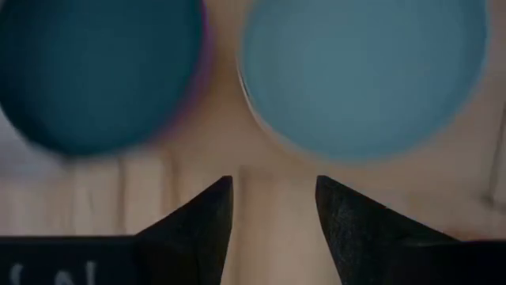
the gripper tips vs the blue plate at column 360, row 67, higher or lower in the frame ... lower
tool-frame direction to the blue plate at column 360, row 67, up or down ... up
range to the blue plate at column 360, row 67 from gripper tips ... 155 millimeters
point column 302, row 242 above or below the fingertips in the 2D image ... below
